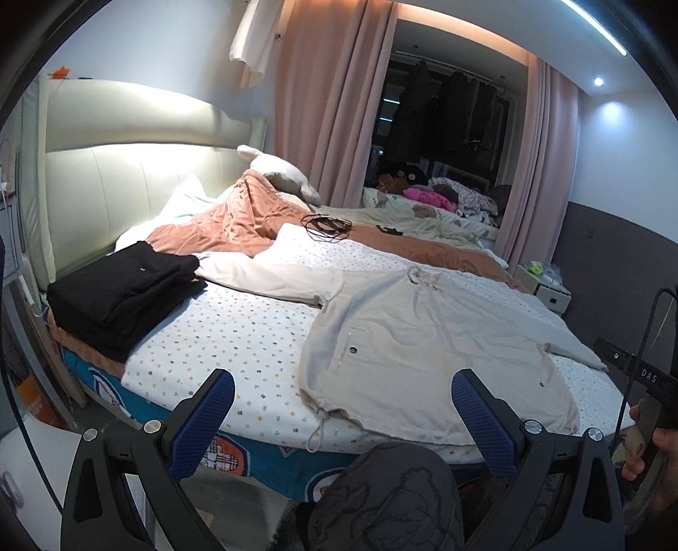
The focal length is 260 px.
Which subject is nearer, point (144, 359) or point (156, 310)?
point (144, 359)

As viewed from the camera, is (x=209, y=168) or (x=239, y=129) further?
(x=239, y=129)

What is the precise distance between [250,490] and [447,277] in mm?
974

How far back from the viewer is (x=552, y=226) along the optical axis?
1.603 m

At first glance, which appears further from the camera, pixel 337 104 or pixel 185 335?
pixel 337 104

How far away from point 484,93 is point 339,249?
2142 mm

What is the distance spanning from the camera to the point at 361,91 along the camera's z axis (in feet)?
4.667

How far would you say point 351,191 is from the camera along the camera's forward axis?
1.795 metres

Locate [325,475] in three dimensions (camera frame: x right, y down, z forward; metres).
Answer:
(-0.028, 0.338, 0.403)

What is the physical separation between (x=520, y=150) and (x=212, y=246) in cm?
217.3

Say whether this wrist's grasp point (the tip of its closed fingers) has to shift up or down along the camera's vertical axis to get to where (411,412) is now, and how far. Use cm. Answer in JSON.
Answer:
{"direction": "down", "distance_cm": 14.7}

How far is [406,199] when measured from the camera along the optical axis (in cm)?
192.9

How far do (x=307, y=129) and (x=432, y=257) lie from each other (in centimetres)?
132.6

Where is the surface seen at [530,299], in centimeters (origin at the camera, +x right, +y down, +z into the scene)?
(91.8, 2.4, 101.7)

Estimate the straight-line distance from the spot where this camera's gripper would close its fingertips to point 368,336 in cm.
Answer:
41.6

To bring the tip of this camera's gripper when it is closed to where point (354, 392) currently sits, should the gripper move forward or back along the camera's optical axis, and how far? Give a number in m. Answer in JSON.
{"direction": "forward", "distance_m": 0.249}

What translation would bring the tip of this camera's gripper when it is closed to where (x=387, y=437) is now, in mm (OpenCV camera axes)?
(67, 170, 200)

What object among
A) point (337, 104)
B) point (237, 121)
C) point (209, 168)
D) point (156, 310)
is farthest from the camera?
point (337, 104)

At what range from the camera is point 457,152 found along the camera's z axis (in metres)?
2.001

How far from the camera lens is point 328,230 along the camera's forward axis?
109.2 cm

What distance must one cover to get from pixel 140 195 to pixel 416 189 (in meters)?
1.993

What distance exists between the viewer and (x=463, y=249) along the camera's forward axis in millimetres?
1260

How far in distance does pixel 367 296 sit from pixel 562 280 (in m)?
2.021

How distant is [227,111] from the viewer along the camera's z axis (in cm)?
127.8

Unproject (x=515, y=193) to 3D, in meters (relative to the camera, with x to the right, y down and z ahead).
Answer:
(1.359, -0.790, 1.575)

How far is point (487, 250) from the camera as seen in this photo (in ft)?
4.736

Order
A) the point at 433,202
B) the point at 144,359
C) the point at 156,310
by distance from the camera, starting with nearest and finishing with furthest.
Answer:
the point at 144,359 < the point at 156,310 < the point at 433,202
